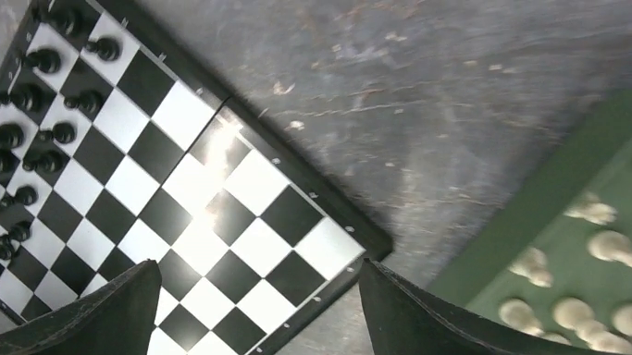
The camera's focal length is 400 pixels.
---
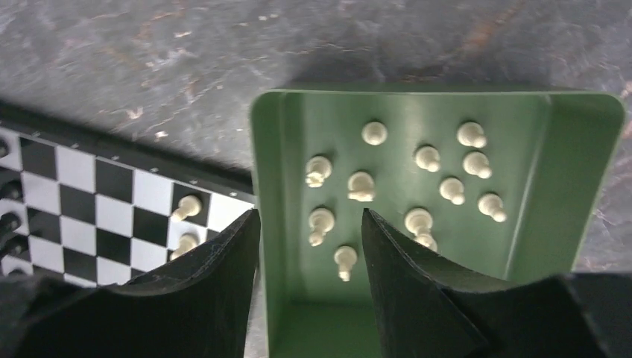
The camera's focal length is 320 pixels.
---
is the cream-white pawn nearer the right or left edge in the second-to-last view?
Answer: right
